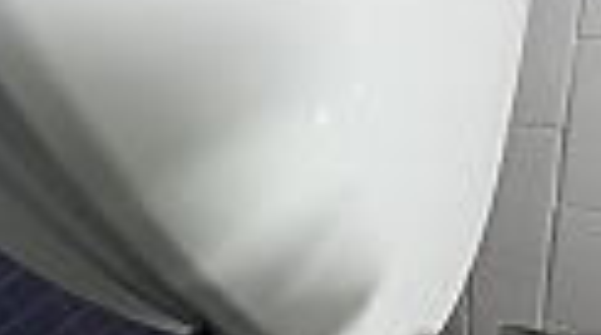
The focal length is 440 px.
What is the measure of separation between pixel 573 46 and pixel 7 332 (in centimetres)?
64.0

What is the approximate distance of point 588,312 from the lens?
1.491 feet

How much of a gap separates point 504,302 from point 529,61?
0.272m

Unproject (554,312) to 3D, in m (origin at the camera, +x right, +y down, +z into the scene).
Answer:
(0.265, 0.152, 0.475)

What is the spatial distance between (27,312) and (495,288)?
21.47 inches

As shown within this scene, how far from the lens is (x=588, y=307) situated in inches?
17.81

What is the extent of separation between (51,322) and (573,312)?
0.596m

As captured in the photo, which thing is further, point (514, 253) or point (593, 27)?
point (514, 253)

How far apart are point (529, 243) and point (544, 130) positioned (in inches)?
4.86

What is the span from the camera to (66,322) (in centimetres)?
55.0

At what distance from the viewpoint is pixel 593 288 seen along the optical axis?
44.0 centimetres

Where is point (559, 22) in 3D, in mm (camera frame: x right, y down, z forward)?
(203, -115, 359)

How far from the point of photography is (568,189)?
41.1 centimetres

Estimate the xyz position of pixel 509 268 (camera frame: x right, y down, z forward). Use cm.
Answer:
(22.1, 10.7, 47.9)

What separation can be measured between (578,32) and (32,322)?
2.088 ft

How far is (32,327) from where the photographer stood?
51.4 cm

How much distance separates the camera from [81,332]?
1.866 feet

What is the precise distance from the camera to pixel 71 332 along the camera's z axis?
558mm

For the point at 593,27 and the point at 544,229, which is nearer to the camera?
the point at 593,27

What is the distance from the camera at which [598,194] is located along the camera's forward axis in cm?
39.9
